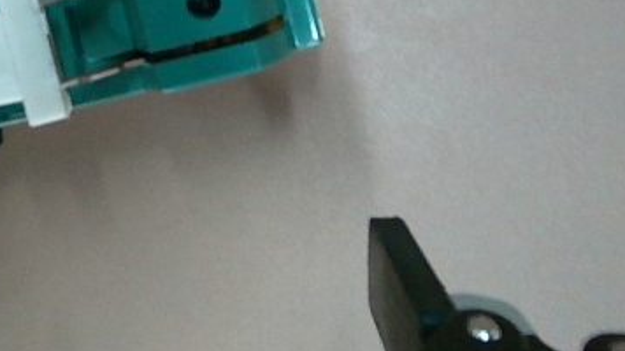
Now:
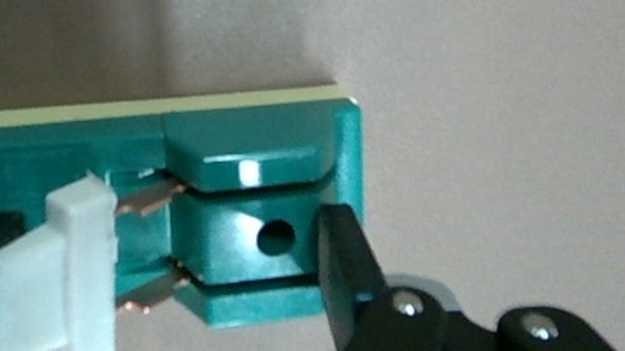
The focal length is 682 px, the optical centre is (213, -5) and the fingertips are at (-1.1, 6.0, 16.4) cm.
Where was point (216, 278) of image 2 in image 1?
[157, 46]
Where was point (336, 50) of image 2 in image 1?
out of view
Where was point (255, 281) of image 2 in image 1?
[194, 44]
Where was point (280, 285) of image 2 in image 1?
[218, 46]
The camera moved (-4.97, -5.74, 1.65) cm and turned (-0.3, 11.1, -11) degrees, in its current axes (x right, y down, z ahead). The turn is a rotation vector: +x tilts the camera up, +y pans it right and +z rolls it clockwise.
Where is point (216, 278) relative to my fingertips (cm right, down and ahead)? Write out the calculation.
In image 1: (157, 46)
Lens distortion: small
Corrected for the turn = (157, 46) rotated by (0.3, -11.1, 11) degrees = (12, 19)
Shift in y = 19 − 278 = -259 px
Pixels from centre = 19 − (-5) = 24 px
Depth = (focal length × move down − pixels from centre × move ahead) / shift = (682 × (-5.74) − 24 × 1.65) / (-259) = (-3914.68 − 39.6) / (-259) = -3954.28 / (-259) = 15.3 cm
Right of the camera = (x − centre x) × depth / focal length = (216 − 213) × 15.3 / 682 = 0.1 cm
Down from the camera = (y − centre y) × depth / focal length = (278 − (-5)) × 15.3 / 682 = 6.3 cm
Offset = (right, down, depth) − fingertips = (0.1, 6.3, 15.3) − (-1.1, 6.0, 16.4) = (1.2, 0.3, -1.1) cm
Between the fingers? yes
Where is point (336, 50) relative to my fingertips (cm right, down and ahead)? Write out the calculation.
In image 1: out of view, so can't triangulate
Depth by eye ≈ 19.8 cm
Right of the camera = (x − centre x) × depth / focal length = (336 − 213) × 19.8 / 682 = 3.6 cm
Down from the camera = (y − centre y) × depth / focal length = (50 − (-5)) × 19.8 / 682 = 1.6 cm
Offset = (right, down, depth) − fingertips = (3.6, 1.6, 19.8) − (-1.1, 6.0, 16.4) = (4.7, -4.4, 3.4) cm
Between the fingers? no
